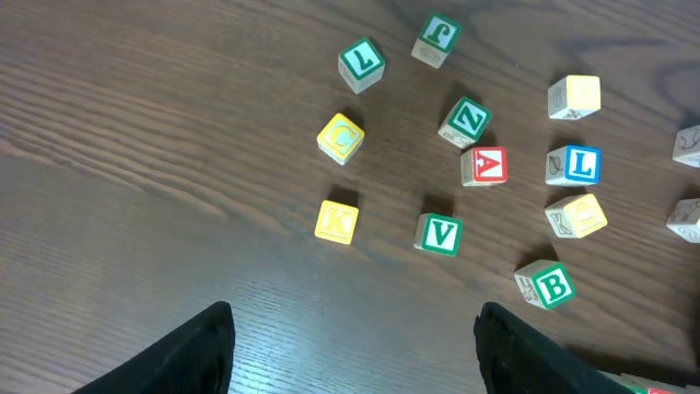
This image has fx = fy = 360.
- Do you think the yellow-faced cube at x=341, y=137 is too wide for the gripper fingers if they open to 0.064 metres? Write 1 for yes and 0 for no.
- 0
- To be placed on the yellow-faced cube at x=341, y=137, does the yellow cube at x=576, y=218 have to go down or up in the frame?
- up
- If the robot picked up the yellow cube at x=576, y=218, which horizontal direction would it need to carry it to reach the yellow-faced cube at x=341, y=137?
- left
